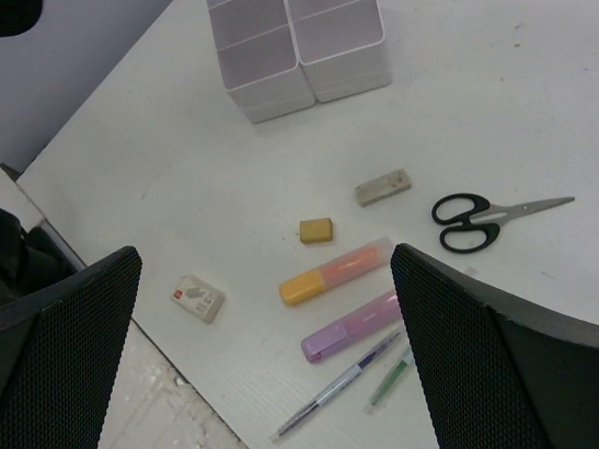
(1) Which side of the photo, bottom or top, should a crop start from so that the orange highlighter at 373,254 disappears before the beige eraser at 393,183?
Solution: Bottom
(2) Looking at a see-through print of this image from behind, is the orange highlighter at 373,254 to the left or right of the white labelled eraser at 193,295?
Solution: Left
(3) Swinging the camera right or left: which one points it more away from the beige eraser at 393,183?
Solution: Left
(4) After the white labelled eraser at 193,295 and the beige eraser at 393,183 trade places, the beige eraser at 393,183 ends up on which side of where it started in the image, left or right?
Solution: Left
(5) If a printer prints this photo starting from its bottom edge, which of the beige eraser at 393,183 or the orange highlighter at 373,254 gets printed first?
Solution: The orange highlighter
